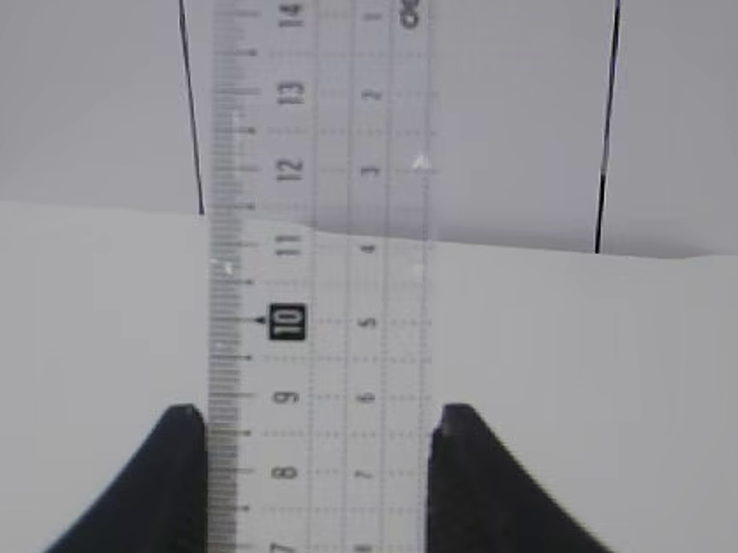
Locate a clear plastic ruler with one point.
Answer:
(319, 300)

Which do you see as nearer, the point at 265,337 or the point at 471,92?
the point at 265,337

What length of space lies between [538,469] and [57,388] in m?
0.327

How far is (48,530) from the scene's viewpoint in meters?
0.458

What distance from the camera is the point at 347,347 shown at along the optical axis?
116 mm

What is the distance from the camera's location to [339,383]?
0.117 metres

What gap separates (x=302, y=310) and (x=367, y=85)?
0.102 ft

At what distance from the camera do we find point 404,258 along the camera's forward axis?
4.58 inches

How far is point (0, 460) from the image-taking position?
0.517 m

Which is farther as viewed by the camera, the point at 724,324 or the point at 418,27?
the point at 724,324

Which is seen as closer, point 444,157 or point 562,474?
point 562,474

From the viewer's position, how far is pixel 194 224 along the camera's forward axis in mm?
899

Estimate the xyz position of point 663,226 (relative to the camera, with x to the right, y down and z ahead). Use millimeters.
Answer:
(269, -47, 811)

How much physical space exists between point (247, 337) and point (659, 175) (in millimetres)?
738

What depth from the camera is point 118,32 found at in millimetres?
864

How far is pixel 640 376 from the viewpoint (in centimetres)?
60.0

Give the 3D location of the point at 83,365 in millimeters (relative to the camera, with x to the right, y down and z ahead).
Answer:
(-208, 65, 624)

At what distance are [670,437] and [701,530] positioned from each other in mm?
84
